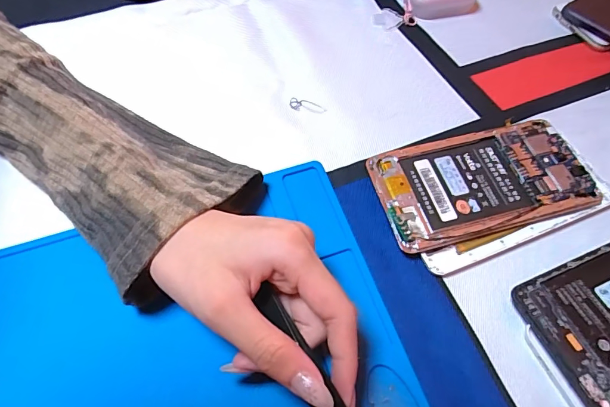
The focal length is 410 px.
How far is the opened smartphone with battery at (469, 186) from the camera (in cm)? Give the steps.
Edges: (383, 209), (576, 157)
Real size ≈ 13.4 cm
Apparent size = √((576 - 383)² + (209 - 157)²) = 200 px
Depth = focal length · real size / apparent size = 410 · 13.4 / 200 = 27.5 cm
